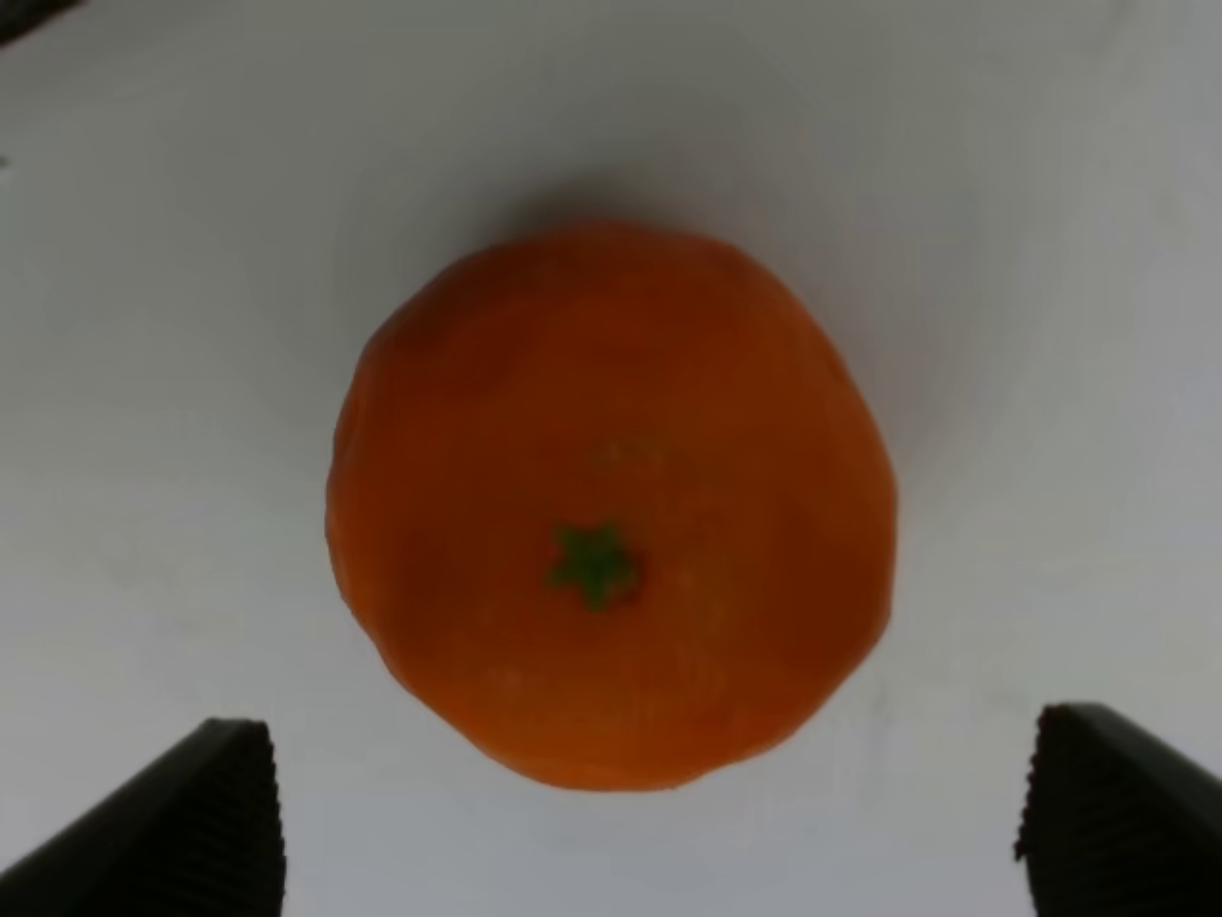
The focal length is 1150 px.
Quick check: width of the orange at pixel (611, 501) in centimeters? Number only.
6.7
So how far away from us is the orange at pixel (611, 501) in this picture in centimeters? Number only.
12.8
